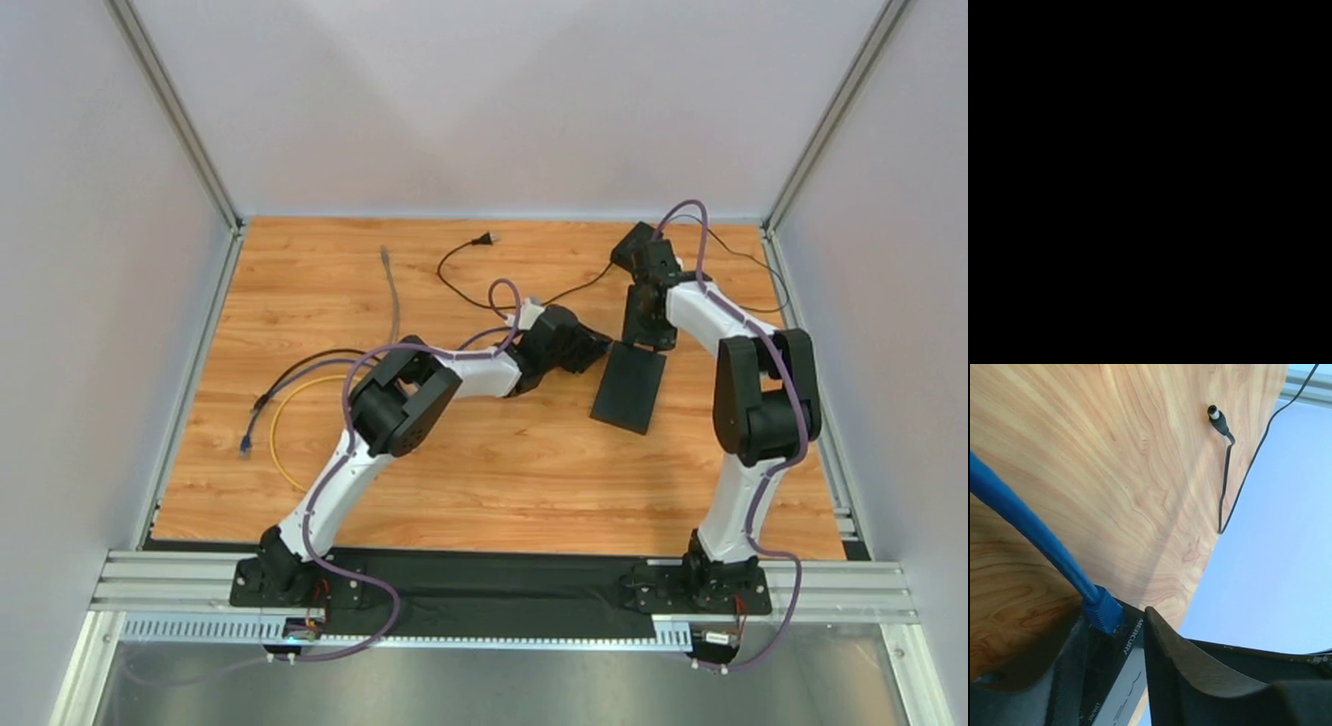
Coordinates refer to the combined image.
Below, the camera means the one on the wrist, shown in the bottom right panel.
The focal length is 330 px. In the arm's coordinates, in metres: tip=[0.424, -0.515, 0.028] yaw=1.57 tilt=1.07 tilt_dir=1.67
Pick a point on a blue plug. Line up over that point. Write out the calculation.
Blue plug: at (1104, 609)
Going straight down, the gripper lands at: (1114, 614)
Offset right in the picture ≈ -0.009 m
Offset up in the picture ≈ 0.015 m
Picture right, in the arm's axes = (cos(yaw), sin(yaw)) = (cos(1.57), sin(1.57)) = (0.001, 1.000)
Picture up, in the arm's axes = (-sin(yaw), cos(yaw)) = (-1.000, 0.001)
Move = offset right × picture right + offset up × picture up = -0.009 × (0.001, 1.000) + 0.015 × (-1.000, 0.001) = (-0.015, -0.009) m
New position = tip + move = (0.424, -0.515) + (-0.015, -0.009) = (0.409, -0.524) m
Length of the move = √((-0.015)² + (-0.009)²) = 0.017 m
Lined up to begin with (within 0.02 m)? 0.017 < 0.02, so yes
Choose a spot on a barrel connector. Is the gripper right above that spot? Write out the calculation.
Barrel connector: at (1218, 421)
Going straight down, the gripper lands at: (1114, 614)
Offset right in the picture ≈ 0.135 m
Offset up in the picture ≈ 0.042 m
Picture right, in the arm's axes = (cos(yaw), sin(yaw)) = (cos(1.57), sin(1.57)) = (0.001, 1.000)
Picture up, in the arm's axes = (-sin(yaw), cos(yaw)) = (-1.000, 0.001)
Move = offset right × picture right + offset up × picture up = 0.135 × (0.001, 1.000) + 0.042 × (-1.000, 0.001) = (-0.042, 0.135) m
New position = tip + move = (0.424, -0.515) + (-0.042, 0.135) = (0.382, -0.380) m
Length of the move = √((-0.042)² + 0.135²) = 0.141 m
Lined up (within 0.02 m)? 0.141 ≥ 0.02, so no
